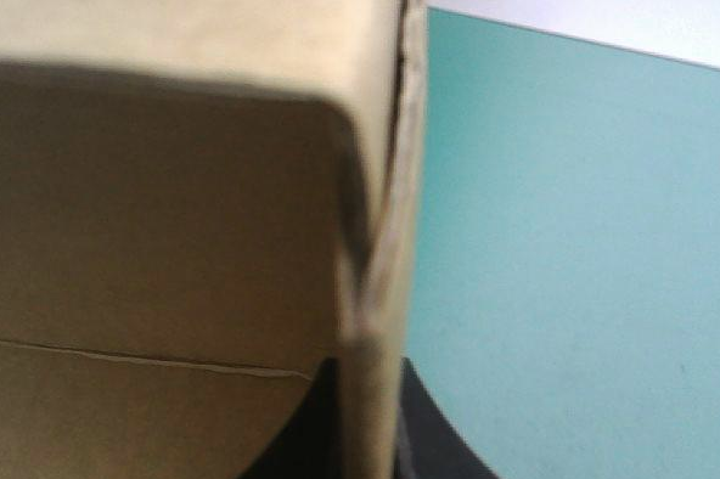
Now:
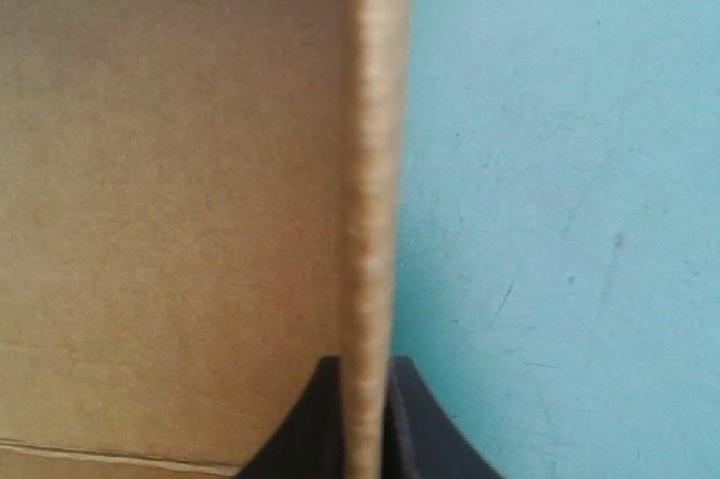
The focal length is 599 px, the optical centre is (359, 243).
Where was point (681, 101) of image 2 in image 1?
out of view
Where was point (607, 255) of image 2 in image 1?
out of view
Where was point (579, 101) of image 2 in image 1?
[645, 466]
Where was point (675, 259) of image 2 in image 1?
out of view
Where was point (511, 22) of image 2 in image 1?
[555, 333]
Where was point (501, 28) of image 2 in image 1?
[542, 338]
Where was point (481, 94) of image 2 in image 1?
[507, 424]
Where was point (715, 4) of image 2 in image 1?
out of view
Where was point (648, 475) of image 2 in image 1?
out of view
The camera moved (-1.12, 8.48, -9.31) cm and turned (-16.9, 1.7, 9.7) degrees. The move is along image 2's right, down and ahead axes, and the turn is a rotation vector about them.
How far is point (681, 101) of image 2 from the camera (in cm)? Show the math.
Same point in image 1: out of view, so can't triangulate
Depth by eye ≈ 37.6 cm
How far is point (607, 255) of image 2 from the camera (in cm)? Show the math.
Same point in image 1: out of view, so can't triangulate
Depth by eye ≈ 36.2 cm
